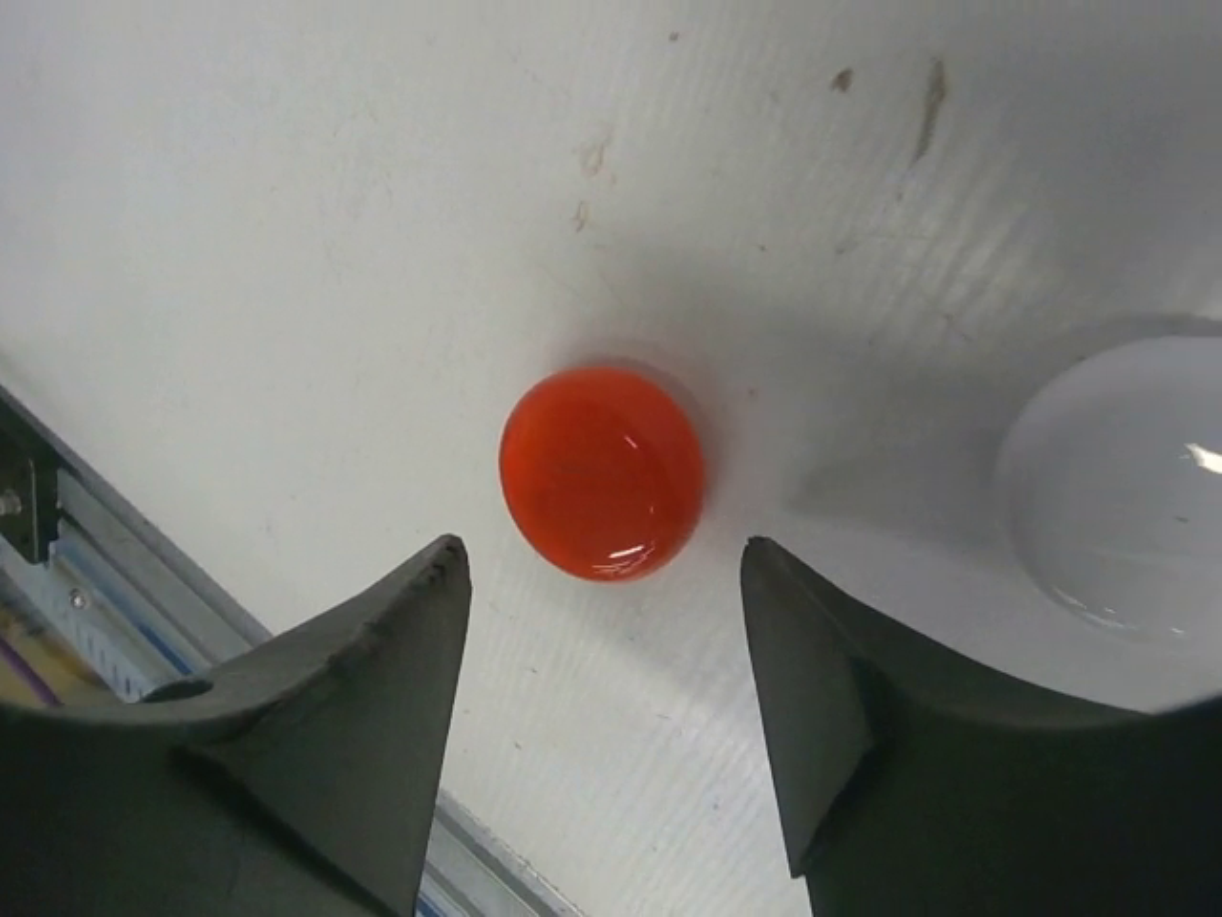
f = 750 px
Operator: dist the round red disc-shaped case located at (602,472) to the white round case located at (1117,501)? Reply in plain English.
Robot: The Euclidean distance from the round red disc-shaped case located at (602,472) to the white round case located at (1117,501) measures 3.7 in.
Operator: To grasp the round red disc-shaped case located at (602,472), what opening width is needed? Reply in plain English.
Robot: The width across the round red disc-shaped case located at (602,472) works out to 1.8 in.
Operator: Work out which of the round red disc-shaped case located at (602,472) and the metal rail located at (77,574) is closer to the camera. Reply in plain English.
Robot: Of the round red disc-shaped case located at (602,472) and the metal rail located at (77,574), the shallower in depth is the round red disc-shaped case.
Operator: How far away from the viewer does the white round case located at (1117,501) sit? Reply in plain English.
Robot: The depth at the white round case located at (1117,501) is 4.9 in.
